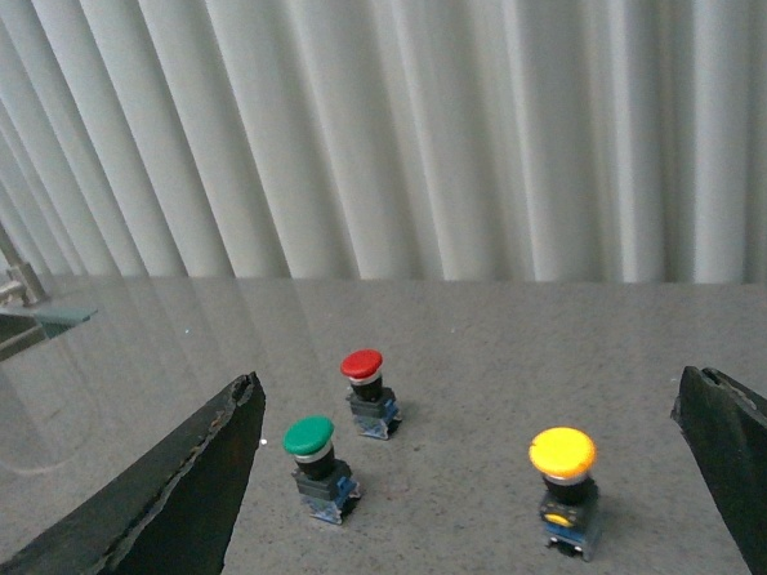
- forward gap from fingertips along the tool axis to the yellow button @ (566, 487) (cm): 12.5
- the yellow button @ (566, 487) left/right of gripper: right
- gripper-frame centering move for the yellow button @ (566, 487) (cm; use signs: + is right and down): [8.4, 19.6]
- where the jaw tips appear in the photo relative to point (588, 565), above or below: above
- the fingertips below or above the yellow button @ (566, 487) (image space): above
